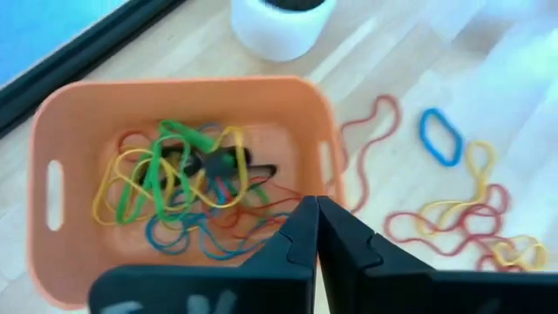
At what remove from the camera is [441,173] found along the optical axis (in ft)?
1.046

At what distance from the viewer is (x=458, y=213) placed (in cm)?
31.4

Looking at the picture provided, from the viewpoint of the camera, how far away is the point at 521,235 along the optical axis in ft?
1.070

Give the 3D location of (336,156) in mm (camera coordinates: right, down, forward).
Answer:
(41, -3, 214)

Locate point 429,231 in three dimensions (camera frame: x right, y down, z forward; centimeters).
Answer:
(16.0, 7.7, 30.4)

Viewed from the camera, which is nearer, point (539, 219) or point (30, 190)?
point (30, 190)

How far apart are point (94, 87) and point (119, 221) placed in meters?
0.115

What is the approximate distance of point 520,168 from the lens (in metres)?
0.342

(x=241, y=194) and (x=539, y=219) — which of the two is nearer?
(x=241, y=194)

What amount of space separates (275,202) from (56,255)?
0.548 ft

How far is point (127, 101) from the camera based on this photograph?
0.210 metres

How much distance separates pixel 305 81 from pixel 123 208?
0.608 ft

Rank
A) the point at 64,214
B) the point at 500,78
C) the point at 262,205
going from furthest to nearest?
the point at 500,78, the point at 262,205, the point at 64,214

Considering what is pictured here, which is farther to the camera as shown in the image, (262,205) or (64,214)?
(262,205)

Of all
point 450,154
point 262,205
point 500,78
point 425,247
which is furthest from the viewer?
point 500,78

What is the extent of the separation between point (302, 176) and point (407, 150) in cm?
13.0

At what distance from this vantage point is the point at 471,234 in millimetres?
313

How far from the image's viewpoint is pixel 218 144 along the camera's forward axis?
9.76 inches

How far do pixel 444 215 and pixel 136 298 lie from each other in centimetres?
34.1

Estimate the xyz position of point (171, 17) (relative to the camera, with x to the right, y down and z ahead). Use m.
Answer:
(-0.112, -0.146, 0.285)

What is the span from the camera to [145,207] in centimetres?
24.6

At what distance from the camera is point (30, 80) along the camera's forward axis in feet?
0.770

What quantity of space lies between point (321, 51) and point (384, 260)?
29.1 centimetres
